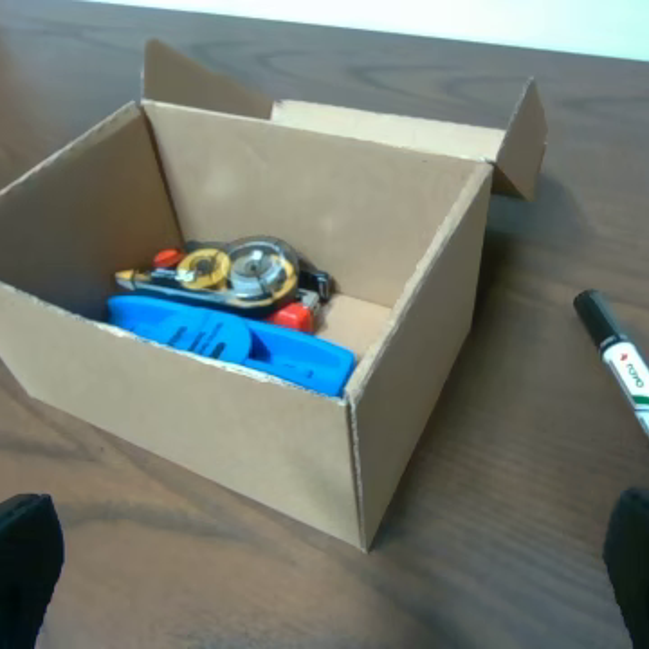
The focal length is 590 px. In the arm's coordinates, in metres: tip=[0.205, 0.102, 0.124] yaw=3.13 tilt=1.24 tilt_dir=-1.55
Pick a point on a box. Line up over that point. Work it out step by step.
Box: pixel (213, 163)
Spot straight below the gripper: below the image
Offset right in the image ~ -0.066 m
Offset up in the image ~ 0.235 m
Image right, in the arm's axes = (cos(yaw), sin(yaw)) = (cos(3.13), sin(3.13)) = (-1.000, 0.012)
Image up, in the arm's axes = (-sin(yaw), cos(yaw)) = (-0.012, -1.000)
Move = offset right * image right + offset up * image up = -0.066 * (-1.000, 0.012) + 0.235 * (-0.012, -1.000) = (0.063, -0.236) m
New position = tip + move = (0.205, 0.102) + (0.063, -0.236) = (0.268, -0.134) m
Distance to move = sqrt(0.063**2 + (-0.236)**2) = 0.244 m
Lined up before moving (within 0.02 m)? 0.244 >= 0.02, so no
